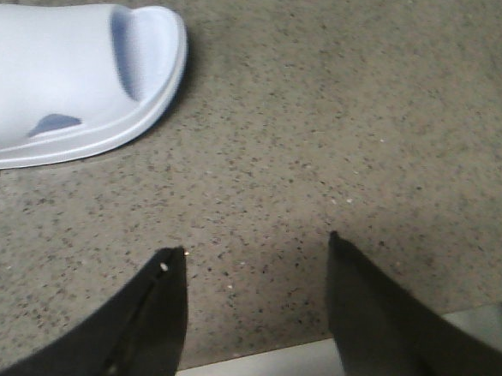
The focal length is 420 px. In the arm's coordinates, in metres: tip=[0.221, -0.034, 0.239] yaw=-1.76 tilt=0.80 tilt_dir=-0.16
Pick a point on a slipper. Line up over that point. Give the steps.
Slipper: pixel (74, 80)
Going straight down, the gripper lands at: (266, 320)
Offset right in the image ≈ -0.108 m
Offset up in the image ≈ 0.133 m
Image right, in the arm's axes = (cos(yaw), sin(yaw)) = (cos(-1.76), sin(-1.76)) = (-0.188, -0.982)
Image up, in the arm's axes = (-sin(yaw), cos(yaw)) = (0.982, -0.188)
Move = offset right × image right + offset up × image up = -0.108 × (-0.188, -0.982) + 0.133 × (0.982, -0.188) = (0.151, 0.081) m
Target = tip + move = (0.221, -0.034) + (0.151, 0.081) = (0.372, 0.047) m
Distance to move = √(0.151² + 0.081²) = 0.171 m
Lined up to begin with (within 0.02 m)? 0.171 ≥ 0.02, so no
